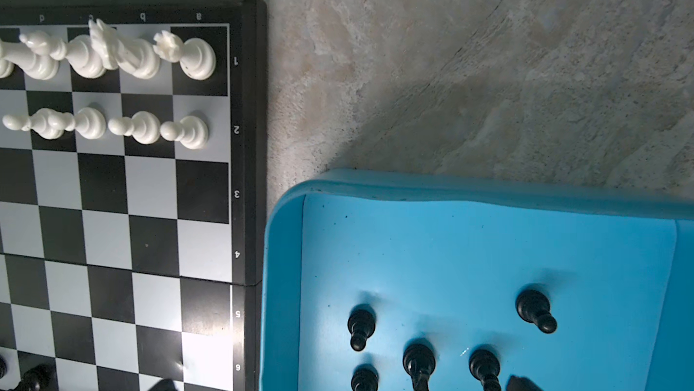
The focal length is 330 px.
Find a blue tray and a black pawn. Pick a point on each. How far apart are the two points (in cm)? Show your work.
Blue tray: at (666, 279), depth ≈ 15.9 cm
Black pawn: at (533, 307), depth ≈ 16.3 cm
Gap in the image plane ≈ 6.4 cm
Depth gap = 16.3 - 15.9 = 0.4 cm
Straight-line distance = √(gap in the image plane² + depth gap²) = √(6.4² + 0.4²) = 6.4 cm
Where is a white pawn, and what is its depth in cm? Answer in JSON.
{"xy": [189, 131], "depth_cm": 16.6}
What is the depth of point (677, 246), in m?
0.155
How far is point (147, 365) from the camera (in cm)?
20.6
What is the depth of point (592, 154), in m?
0.159
